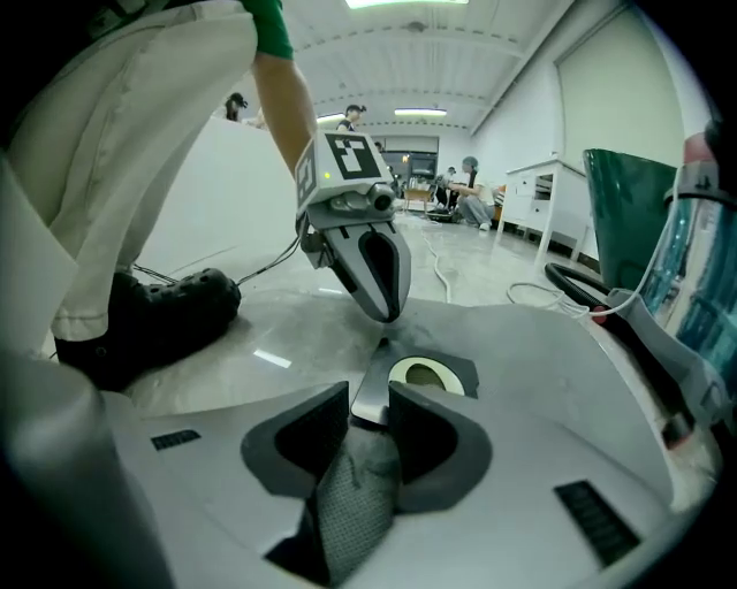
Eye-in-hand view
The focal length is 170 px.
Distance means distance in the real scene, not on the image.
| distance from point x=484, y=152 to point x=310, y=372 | 5355 mm |
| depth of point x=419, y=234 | 937 mm |
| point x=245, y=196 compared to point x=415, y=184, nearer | point x=245, y=196 |
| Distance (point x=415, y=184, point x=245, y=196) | 2910 mm |
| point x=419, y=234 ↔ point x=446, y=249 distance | 336 mm |
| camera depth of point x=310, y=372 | 157 mm |
